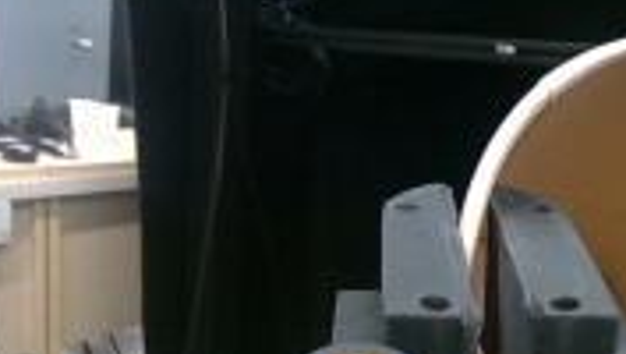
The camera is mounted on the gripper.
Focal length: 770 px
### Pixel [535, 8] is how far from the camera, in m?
1.239 meters

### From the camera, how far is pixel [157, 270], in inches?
62.6 inches

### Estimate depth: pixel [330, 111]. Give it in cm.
160.7 centimeters

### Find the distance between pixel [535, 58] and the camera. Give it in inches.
47.9 inches

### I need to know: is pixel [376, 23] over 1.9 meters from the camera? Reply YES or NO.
NO

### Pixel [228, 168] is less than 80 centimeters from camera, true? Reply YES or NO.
NO

